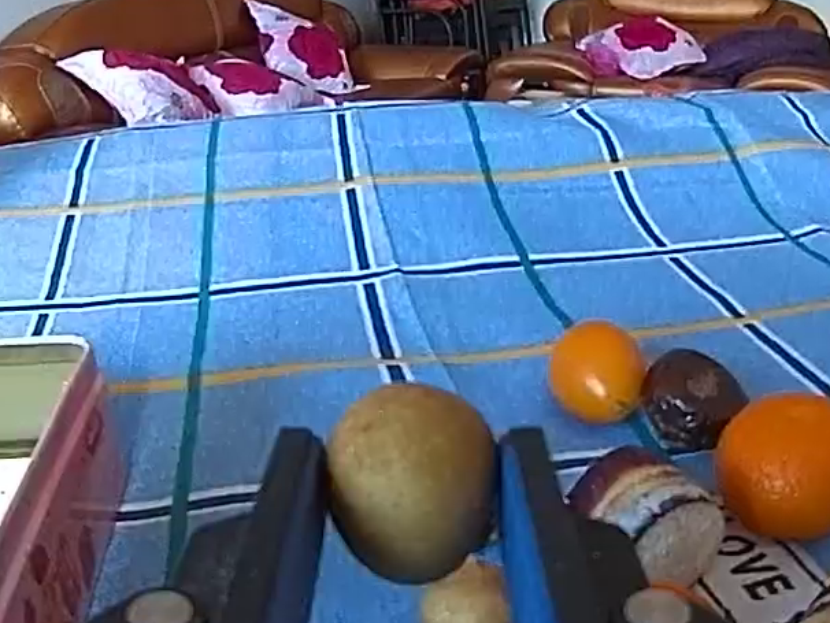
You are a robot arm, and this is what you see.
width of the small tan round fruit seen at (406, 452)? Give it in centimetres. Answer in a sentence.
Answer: The estimated width of the small tan round fruit seen at (406, 452) is 2.1 centimetres.
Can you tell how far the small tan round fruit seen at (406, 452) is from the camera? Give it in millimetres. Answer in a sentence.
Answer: The camera sees the small tan round fruit seen at (406, 452) at a depth of 109 millimetres.
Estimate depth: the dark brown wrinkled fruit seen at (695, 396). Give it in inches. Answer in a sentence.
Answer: The dark brown wrinkled fruit seen at (695, 396) appears at a camera distance of 10.1 inches.
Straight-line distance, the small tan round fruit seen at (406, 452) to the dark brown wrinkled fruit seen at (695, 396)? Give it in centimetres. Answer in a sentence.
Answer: distance from the small tan round fruit seen at (406, 452) to the dark brown wrinkled fruit seen at (695, 396) is roughly 17.7 centimetres
